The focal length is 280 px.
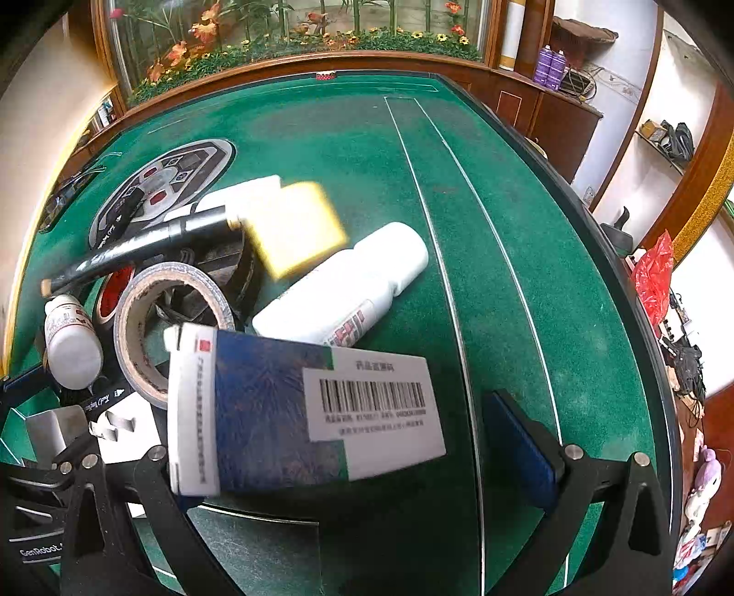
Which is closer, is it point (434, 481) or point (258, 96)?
point (434, 481)

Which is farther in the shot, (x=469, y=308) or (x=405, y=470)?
(x=469, y=308)

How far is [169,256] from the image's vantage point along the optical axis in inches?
4.77

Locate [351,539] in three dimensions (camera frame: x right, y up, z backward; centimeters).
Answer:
(-0.6, -8.8, -8.1)

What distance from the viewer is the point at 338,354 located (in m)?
0.084

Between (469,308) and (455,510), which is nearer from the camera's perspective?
(455,510)

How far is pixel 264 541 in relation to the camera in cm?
7.8

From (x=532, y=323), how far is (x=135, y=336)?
7.28 inches

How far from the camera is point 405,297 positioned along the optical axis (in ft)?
0.458

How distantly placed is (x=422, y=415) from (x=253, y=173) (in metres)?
0.223

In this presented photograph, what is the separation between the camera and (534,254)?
15.7 cm

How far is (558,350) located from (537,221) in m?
0.106

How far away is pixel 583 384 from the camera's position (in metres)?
0.111

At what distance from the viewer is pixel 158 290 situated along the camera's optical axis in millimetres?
88

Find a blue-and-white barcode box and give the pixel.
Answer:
(303, 417)

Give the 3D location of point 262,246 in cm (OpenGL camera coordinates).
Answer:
(-5.1, 3.1, -13.0)

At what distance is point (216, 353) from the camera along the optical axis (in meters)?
0.063

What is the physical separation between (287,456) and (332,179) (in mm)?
190
